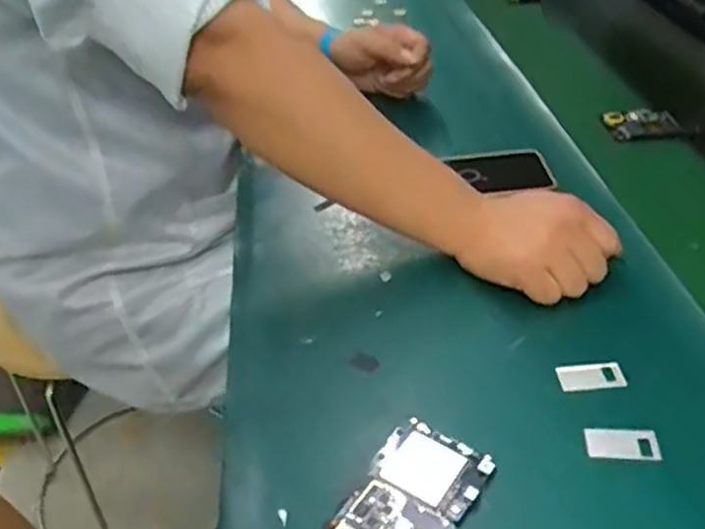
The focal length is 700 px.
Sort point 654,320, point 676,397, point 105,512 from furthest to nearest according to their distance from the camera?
1. point 105,512
2. point 654,320
3. point 676,397

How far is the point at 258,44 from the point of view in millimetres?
491

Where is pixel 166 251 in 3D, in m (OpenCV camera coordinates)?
(-0.208, -0.015, 0.789)

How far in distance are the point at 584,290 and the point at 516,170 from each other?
203mm

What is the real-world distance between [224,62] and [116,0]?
0.101m

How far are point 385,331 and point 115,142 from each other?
35.0 centimetres

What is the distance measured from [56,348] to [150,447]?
64.1 centimetres

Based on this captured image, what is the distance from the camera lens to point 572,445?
17.48 inches

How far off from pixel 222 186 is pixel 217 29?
28.3 cm

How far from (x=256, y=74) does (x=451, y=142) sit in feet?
1.121

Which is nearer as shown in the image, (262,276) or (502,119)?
(262,276)

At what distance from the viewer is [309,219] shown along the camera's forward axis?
655 millimetres

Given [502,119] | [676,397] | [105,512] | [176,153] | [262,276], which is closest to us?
[676,397]

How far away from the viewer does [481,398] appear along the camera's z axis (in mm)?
483

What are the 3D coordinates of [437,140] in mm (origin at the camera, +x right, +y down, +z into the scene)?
(96, -140, 795)

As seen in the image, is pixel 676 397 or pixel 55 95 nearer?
pixel 676 397

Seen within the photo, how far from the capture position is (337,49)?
0.834 meters

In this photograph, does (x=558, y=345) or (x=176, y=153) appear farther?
(x=176, y=153)

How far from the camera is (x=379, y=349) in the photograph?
1.715 feet

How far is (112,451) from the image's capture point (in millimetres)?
1385

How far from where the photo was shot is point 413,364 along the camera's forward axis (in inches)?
20.03

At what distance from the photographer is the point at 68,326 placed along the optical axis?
79.1cm

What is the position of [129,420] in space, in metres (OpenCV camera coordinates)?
(-0.445, 0.312, 1.413)
